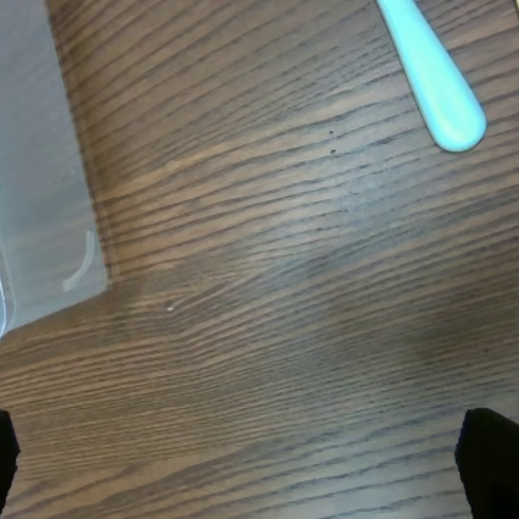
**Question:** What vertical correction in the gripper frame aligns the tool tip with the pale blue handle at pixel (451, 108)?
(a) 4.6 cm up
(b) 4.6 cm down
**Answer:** (a)

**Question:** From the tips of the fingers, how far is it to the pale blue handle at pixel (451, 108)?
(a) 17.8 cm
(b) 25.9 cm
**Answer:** (a)

